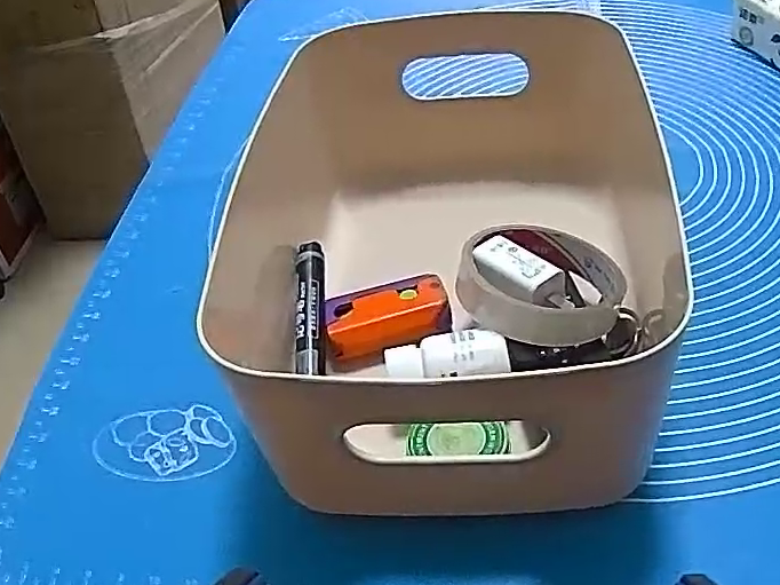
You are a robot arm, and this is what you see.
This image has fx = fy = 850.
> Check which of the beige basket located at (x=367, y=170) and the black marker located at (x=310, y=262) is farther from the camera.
The beige basket.
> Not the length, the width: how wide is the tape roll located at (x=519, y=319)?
8.5 cm.
